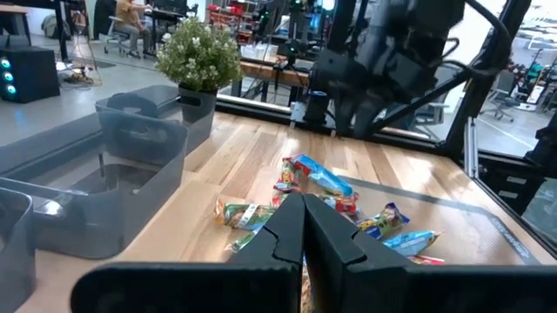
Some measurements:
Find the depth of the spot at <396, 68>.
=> 14.6 in
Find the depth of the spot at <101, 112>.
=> 17.0 in
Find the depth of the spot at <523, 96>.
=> 139.5 in
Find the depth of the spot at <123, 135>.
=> 17.2 in
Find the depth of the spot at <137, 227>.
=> 12.2 in
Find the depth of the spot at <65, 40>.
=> 156.1 in
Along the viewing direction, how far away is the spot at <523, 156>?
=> 32.3 in
